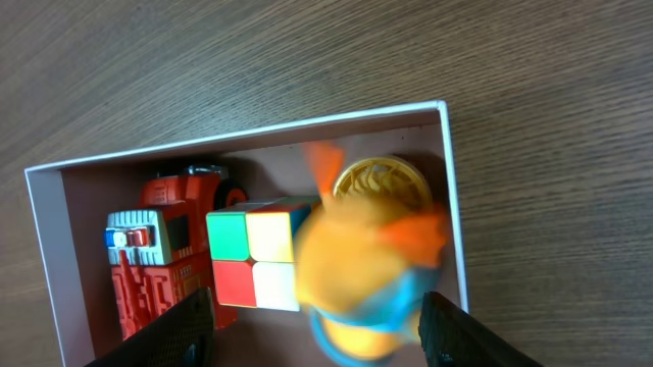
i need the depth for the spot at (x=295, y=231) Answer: 15.5 centimetres
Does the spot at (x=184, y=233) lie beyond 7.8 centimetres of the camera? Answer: yes
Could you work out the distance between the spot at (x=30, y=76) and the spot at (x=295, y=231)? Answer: 30.1 centimetres
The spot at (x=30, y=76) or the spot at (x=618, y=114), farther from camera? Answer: the spot at (x=30, y=76)
